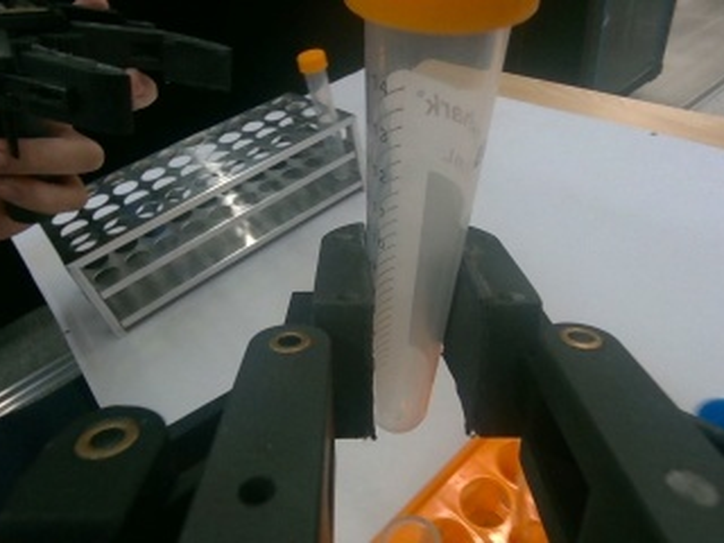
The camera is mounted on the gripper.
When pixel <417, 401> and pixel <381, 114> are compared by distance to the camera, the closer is pixel <381, 114>.
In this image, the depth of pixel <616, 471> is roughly 5.0 cm.
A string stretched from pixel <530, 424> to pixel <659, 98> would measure 227.3 cm.
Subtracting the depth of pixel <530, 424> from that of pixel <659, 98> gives 182.9 cm.
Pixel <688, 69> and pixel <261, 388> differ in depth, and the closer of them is pixel <261, 388>.
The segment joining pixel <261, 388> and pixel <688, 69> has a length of 260.2 cm.
